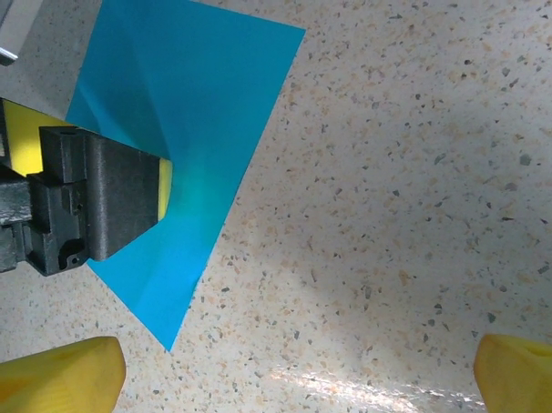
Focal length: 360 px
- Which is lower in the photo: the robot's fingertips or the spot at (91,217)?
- The robot's fingertips
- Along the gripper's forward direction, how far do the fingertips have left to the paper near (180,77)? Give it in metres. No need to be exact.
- 0.17 m
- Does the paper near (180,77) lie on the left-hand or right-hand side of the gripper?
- Left
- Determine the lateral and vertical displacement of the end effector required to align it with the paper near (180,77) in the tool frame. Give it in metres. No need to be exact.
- Left 0.07 m; up 0.06 m
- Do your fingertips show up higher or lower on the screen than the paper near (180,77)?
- Lower
